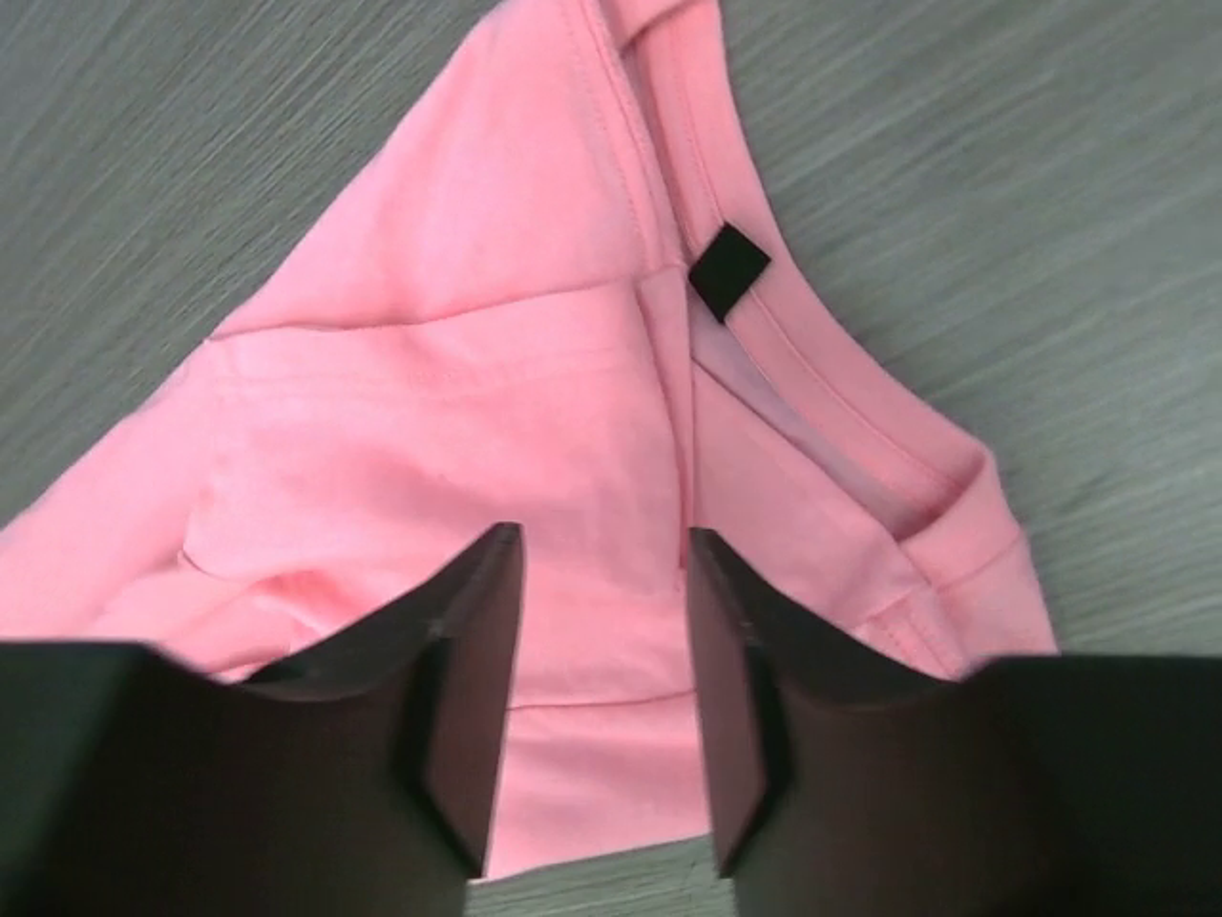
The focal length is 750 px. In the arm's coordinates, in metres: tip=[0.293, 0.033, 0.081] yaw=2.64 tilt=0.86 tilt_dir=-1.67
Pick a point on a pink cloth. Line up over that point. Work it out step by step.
Pink cloth: at (482, 348)
Spot straight below the gripper: (699, 501)
Offset right in the image ≈ -0.069 m
Offset up in the image ≈ 0.042 m
Image right, in the arm's axes = (cos(yaw), sin(yaw)) = (cos(2.64), sin(2.64)) = (-0.877, 0.481)
Image up, in the arm's axes = (-sin(yaw), cos(yaw)) = (-0.481, -0.877)
Move = offset right · image right + offset up · image up = -0.069 · (-0.877, 0.481) + 0.042 · (-0.481, -0.877) = (0.040, -0.070) m
Goal = tip + move = (0.293, 0.033) + (0.040, -0.070) = (0.333, -0.037) m
Length of the move = √(0.040² + (-0.070)²) = 0.081 m
Already lined up (within 0.02 m)? 0.081 ≥ 0.02, so no
